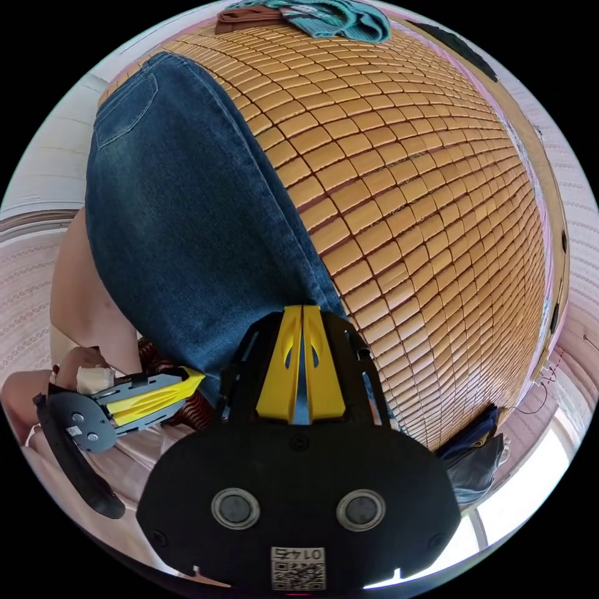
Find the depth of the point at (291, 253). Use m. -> 0.145 m
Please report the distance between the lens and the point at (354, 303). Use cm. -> 16.9 cm
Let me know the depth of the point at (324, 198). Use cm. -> 14.1 cm
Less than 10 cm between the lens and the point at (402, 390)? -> no
